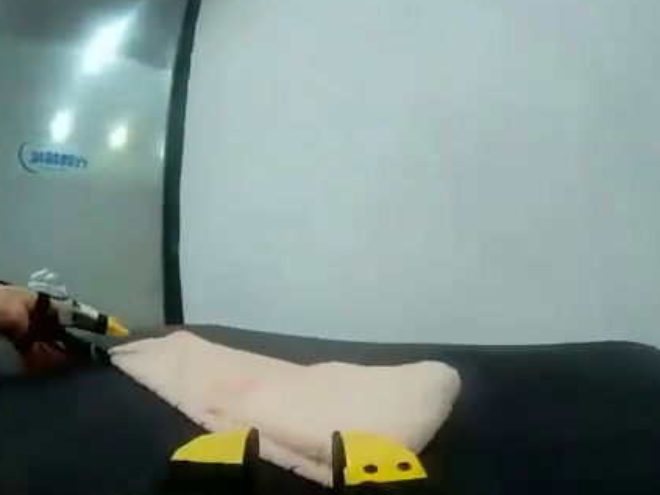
lens-to-point at 60,444 distance: 15.3 centimeters
closer: the point at 417,261 or the point at 283,456: the point at 283,456
the point at 188,269 depth: 102.6 centimeters
further back: the point at 164,19 or the point at 406,472: the point at 164,19
the point at 423,200 observed depth: 60.6 centimeters
